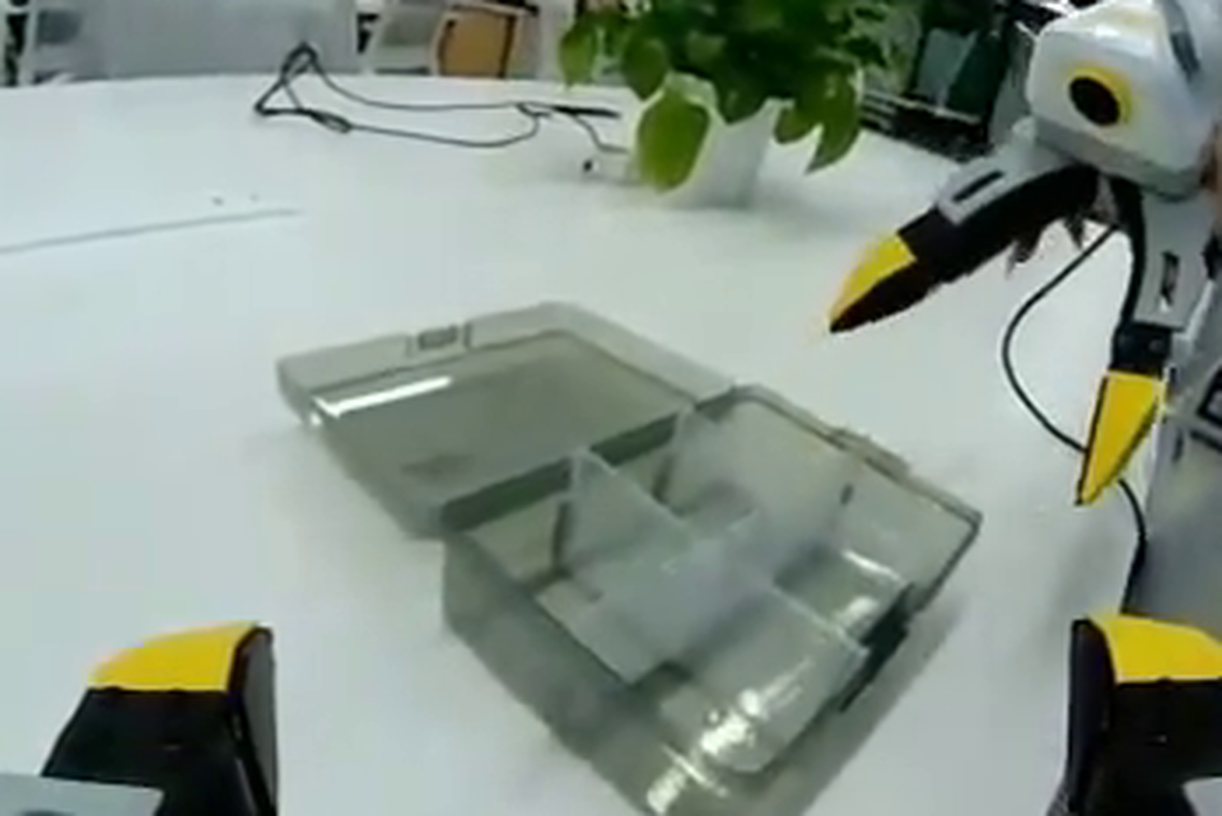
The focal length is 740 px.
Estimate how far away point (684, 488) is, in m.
0.294
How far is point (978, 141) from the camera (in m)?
2.078
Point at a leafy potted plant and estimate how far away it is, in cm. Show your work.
Pixel: (744, 47)
Edges: (583, 15), (859, 107)
Apparent size = √((859 − 583)² + (107 − 15)²) = 291 px
True size ≈ 29.2 cm
Depth = focal length × true size ÷ apparent size = 740 × 29.2 ÷ 291 = 74.3 cm
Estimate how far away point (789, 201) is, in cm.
88.9
